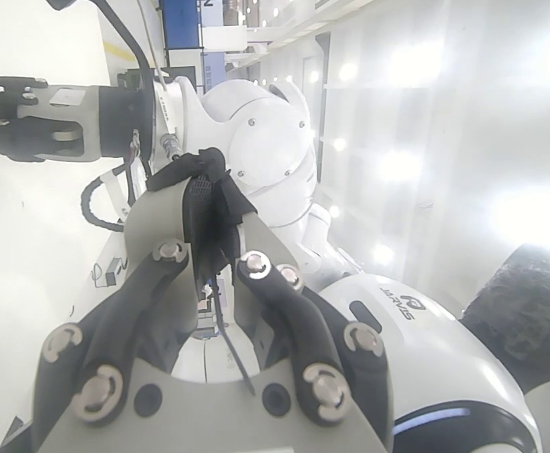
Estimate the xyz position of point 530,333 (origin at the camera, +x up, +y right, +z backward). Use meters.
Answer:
(-0.156, 0.381, -0.571)

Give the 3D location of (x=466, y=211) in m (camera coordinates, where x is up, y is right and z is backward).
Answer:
(0.266, 2.415, -4.456)

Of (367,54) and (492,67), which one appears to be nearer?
(492,67)

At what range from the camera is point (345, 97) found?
5749 mm

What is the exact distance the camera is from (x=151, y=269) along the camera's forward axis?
8.6 centimetres

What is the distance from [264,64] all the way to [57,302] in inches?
284.74

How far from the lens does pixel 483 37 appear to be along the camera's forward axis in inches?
154.45

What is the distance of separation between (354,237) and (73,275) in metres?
5.869

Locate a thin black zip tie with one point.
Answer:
(234, 353)

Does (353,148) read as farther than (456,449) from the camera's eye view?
Yes

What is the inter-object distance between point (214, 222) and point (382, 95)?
573.6 centimetres

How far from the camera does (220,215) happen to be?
0.122 m

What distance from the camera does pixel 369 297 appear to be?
1.818ft

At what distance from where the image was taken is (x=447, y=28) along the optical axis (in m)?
4.197

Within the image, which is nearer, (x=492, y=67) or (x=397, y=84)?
(x=492, y=67)

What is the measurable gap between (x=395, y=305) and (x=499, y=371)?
0.494 feet

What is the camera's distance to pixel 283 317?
8.1 cm

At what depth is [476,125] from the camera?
13.627 feet
